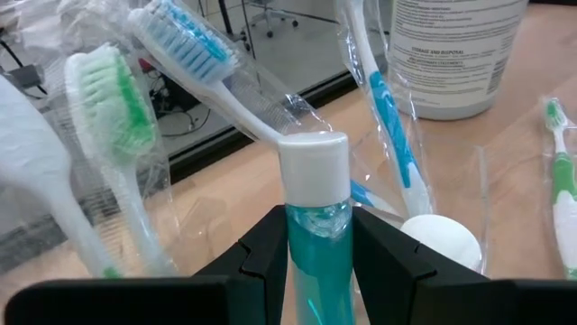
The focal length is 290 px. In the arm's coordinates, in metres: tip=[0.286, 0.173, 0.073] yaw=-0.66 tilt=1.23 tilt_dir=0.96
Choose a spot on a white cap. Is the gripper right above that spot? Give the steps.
White cap: pixel (313, 153)
Spot straight below the gripper: (317, 216)
Offset right in the picture: about 0.001 m
Offset up in the picture: about -0.003 m
Picture right, in the arm's axes = (cos(yaw), sin(yaw)) = (cos(-0.66), sin(-0.66)) = (0.790, -0.613)
Picture up, in the arm's axes = (-sin(yaw), cos(yaw)) = (0.613, 0.790)
Move = offset right * picture right + offset up * picture up = 0.001 * (0.790, -0.613) + (-0.003) * (0.613, 0.790) = (-0.001, -0.003) m
Goal = tip + move = (0.286, 0.173) + (-0.001, -0.003) = (0.285, 0.170) m
Distance to move = sqrt((-0.001)^2 + (-0.003)^2) = 0.003 m
Lined up (within 0.02 m)? 0.003 < 0.02, so yes
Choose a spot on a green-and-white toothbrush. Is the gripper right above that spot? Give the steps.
Green-and-white toothbrush: pixel (555, 118)
Spot straight below the gripper: (317, 216)
Offset right in the picture: about 0.207 m
Offset up in the picture: about 0.143 m
Picture right, in the arm's axes = (cos(yaw), sin(yaw)) = (cos(-0.66), sin(-0.66)) = (0.790, -0.613)
Picture up, in the arm's axes = (-sin(yaw), cos(yaw)) = (0.613, 0.790)
Move = offset right * picture right + offset up * picture up = 0.207 * (0.790, -0.613) + 0.143 * (0.613, 0.790) = (0.251, -0.014) m
Goal = tip + move = (0.286, 0.173) + (0.251, -0.014) = (0.537, 0.159) m
Distance to move = sqrt(0.251^2 + (-0.014)^2) = 0.251 m
Lined up (within 0.02 m)? 0.251 >= 0.02, so no
